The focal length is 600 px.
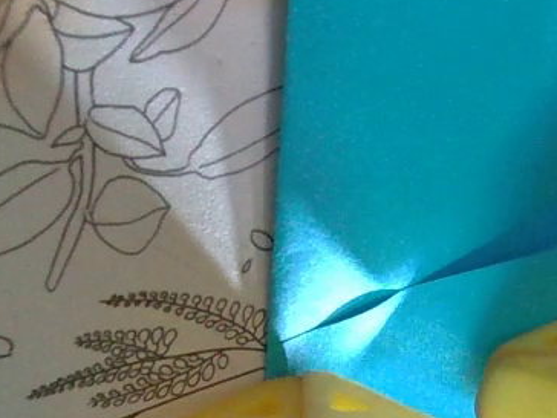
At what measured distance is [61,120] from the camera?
0.062m

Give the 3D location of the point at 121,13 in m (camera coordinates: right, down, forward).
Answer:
(-0.016, -0.020, 0.061)

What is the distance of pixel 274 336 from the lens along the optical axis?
0.087 meters

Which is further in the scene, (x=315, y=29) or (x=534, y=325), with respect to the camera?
(x=534, y=325)

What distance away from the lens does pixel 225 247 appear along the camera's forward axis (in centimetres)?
7.8

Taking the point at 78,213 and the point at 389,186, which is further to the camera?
the point at 389,186

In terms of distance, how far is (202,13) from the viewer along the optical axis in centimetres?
6.5

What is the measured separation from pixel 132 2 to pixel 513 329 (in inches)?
3.64

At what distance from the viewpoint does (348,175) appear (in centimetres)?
8.3

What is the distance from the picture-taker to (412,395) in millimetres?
107

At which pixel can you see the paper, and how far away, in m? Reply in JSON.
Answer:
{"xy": [487, 48], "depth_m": 0.089}

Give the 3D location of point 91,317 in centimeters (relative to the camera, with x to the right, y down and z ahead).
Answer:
(-2.2, 1.3, 7.2)

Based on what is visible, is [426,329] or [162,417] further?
[426,329]

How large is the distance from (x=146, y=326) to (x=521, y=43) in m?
0.071

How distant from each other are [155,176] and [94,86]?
0.041ft

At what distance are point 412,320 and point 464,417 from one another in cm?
2.9

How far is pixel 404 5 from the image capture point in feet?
0.255

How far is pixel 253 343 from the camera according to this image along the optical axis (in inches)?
3.42
